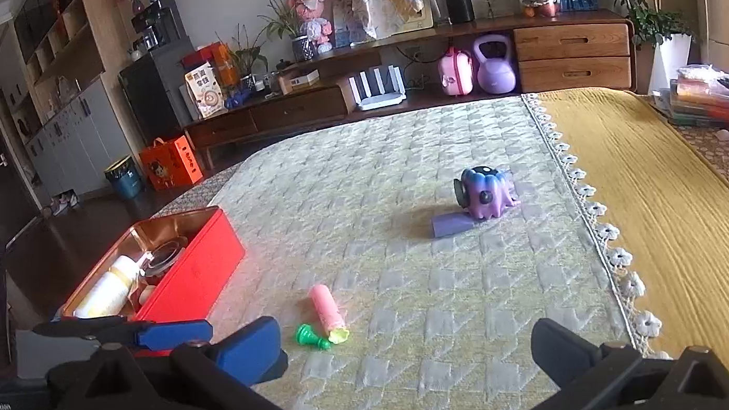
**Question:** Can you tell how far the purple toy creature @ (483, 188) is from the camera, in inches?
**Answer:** 13.0 in

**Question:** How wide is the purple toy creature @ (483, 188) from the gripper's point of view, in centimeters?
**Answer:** 5.0 cm

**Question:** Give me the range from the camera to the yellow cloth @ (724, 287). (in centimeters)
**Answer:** 21.7 cm

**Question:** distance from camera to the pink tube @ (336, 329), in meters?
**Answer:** 0.273 m

